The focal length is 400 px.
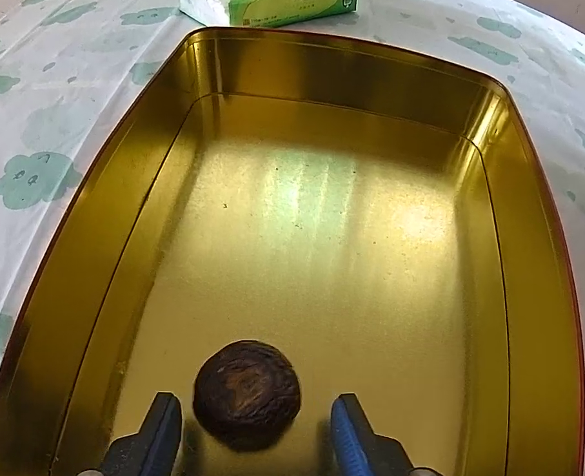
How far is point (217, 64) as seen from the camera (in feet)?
0.701

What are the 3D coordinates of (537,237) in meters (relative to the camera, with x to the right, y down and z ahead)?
(0.104, -0.004, 0.146)

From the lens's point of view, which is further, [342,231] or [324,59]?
[324,59]

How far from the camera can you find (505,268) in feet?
0.573

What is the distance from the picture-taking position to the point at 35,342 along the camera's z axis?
0.103m

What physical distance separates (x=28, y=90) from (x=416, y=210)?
29.5cm

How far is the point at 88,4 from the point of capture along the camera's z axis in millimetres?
359

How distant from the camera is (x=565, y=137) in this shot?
256 millimetres

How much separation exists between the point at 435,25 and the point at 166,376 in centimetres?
38.6

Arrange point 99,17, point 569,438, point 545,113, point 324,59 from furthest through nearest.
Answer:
point 99,17 → point 545,113 → point 324,59 → point 569,438

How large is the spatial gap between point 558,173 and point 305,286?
7.95 inches

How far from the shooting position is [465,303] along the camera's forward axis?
0.166 metres

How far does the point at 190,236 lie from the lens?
0.175 m

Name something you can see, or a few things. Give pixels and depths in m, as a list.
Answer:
- dark brown wrinkled fruit [247,396]: 0.115 m
- gold tin tray [527,223]: 0.158 m

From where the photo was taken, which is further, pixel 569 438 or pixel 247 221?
pixel 247 221

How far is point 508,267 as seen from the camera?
17.2 centimetres

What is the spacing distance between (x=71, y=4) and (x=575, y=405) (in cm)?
55.3

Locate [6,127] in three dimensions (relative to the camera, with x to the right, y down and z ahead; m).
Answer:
(-0.201, -0.089, 0.226)
